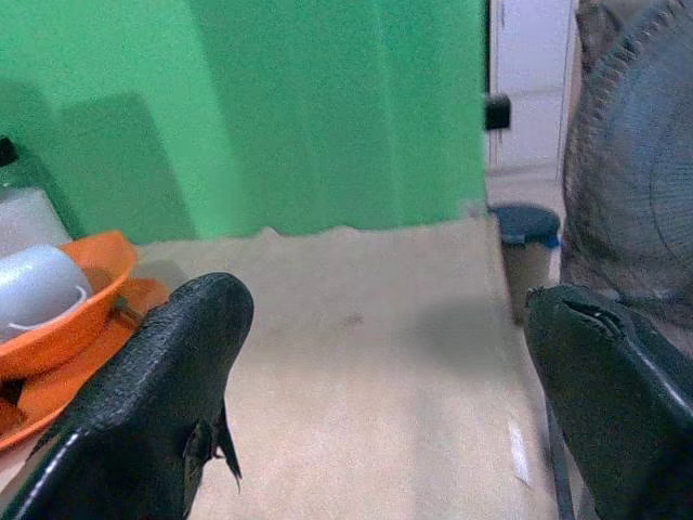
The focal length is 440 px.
depth excess of pixel (397,223) over pixel (201,349) (metres): 0.382
pixel (9,230) distance from lens (metres): 0.488
nearer to lens (pixel (165,112) / pixel (583,350)): pixel (583,350)
Euclidean pixel (165,112)–pixel (397,223) (metres): 0.269
pixel (408,280) z-depth (metres): 0.383
pixel (9,230) to pixel (201,349) straight line (metres): 0.547
pixel (290,341) camera distance (metres): 0.337
